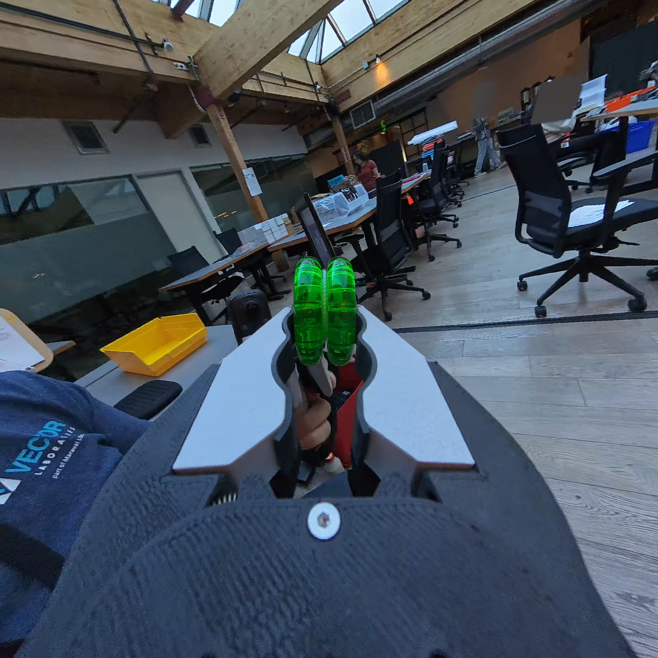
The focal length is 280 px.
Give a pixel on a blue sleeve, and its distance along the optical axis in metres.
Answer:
(53, 445), 0.255 metres

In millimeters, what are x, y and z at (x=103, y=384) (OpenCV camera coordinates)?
(-745, 184, 911)

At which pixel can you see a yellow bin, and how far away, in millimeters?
[156, 341], 1049 millimeters

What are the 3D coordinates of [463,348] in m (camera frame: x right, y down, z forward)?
(0.777, 0.110, 1.599)

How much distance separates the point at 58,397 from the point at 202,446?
365 mm

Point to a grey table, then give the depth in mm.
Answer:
[203, 349], 881 mm

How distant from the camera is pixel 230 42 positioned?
3.806 m

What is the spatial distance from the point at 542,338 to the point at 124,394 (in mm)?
1827

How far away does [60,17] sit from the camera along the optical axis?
2.800m

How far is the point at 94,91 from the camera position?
13.128 feet

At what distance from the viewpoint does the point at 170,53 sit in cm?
386.1

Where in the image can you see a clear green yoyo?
(309,320)

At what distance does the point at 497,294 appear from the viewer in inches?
77.99

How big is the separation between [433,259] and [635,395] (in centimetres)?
228.2

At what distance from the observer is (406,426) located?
0.072 meters

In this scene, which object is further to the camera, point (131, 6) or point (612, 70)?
point (612, 70)

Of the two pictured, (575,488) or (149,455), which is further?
(575,488)

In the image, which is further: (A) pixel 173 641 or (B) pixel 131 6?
(B) pixel 131 6

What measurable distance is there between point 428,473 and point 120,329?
5426 mm

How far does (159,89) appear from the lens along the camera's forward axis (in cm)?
457.0

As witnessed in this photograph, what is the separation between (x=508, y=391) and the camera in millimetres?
1238
